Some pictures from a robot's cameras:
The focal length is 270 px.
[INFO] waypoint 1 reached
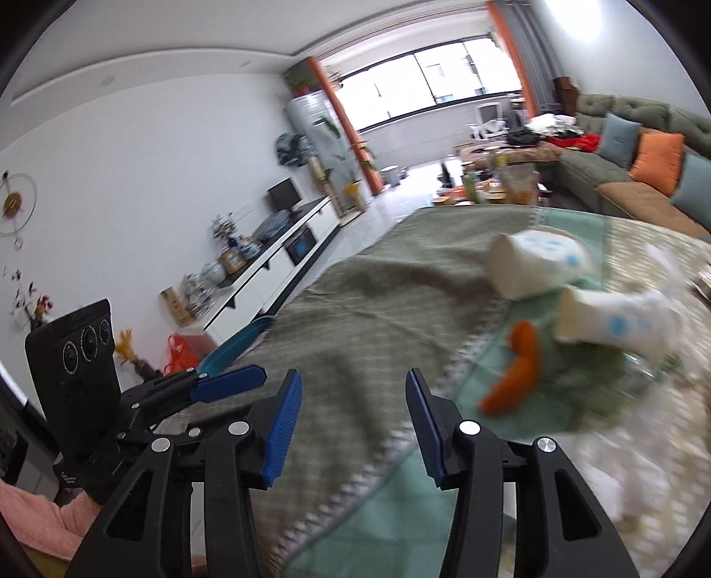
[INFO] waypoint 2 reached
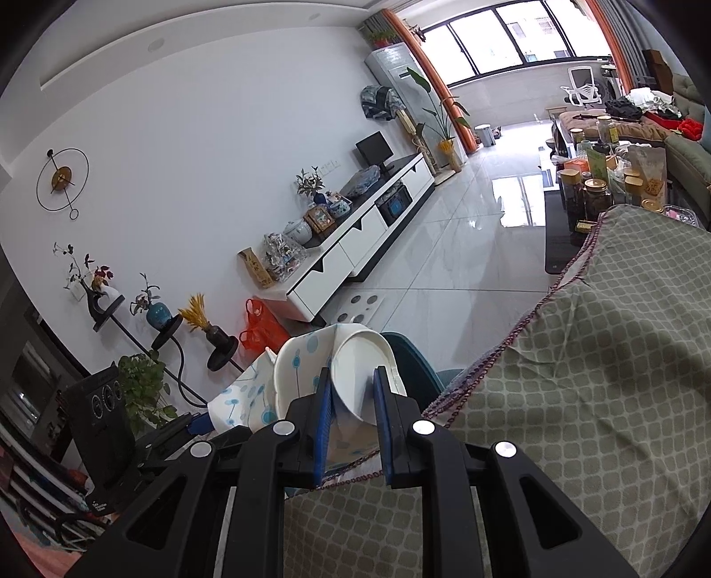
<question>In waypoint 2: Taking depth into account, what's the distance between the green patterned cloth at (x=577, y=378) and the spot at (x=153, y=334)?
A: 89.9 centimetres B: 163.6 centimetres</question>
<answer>B</answer>
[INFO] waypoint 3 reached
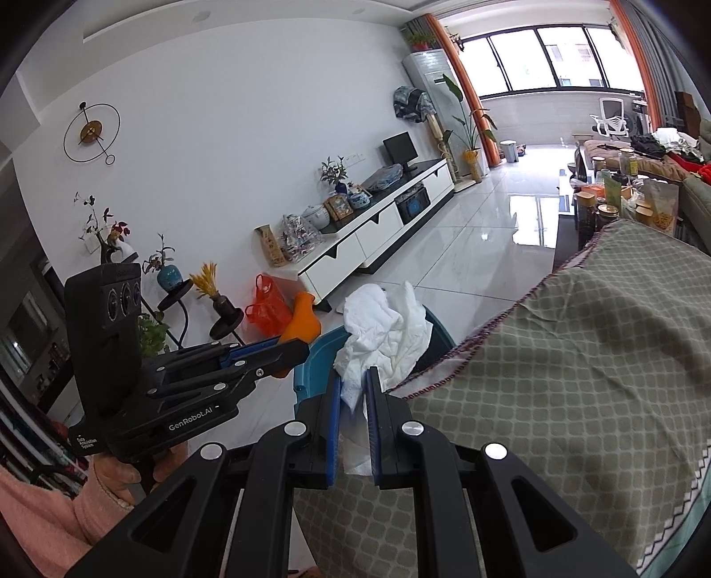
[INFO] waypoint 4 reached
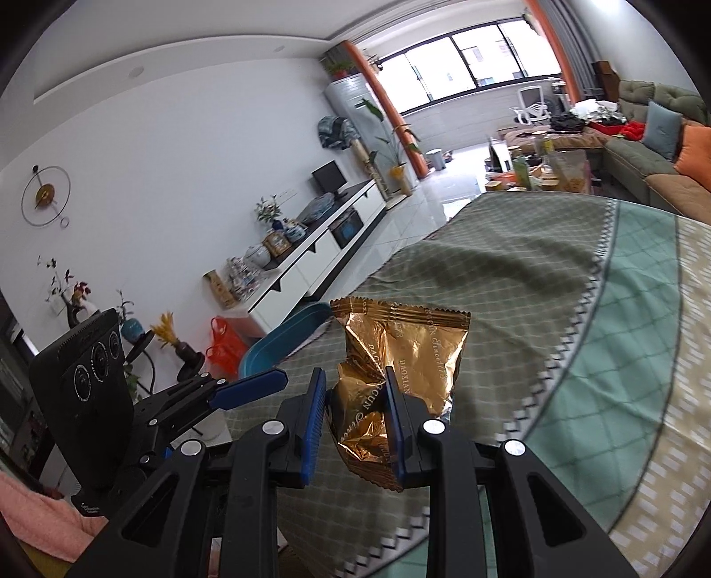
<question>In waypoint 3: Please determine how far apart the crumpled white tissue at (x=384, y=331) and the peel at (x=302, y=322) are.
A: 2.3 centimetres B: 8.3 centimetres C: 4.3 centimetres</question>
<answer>B</answer>
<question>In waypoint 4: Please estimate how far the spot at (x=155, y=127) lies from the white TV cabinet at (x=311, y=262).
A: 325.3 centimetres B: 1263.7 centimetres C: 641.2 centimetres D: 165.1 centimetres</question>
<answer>D</answer>
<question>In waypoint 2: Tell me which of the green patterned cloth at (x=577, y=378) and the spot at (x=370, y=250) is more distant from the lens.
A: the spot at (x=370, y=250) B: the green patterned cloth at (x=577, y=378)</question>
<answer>A</answer>
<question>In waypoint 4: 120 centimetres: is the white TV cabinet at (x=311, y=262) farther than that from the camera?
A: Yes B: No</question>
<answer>A</answer>
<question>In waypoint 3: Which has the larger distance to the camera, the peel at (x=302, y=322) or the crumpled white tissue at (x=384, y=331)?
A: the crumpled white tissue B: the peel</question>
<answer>B</answer>
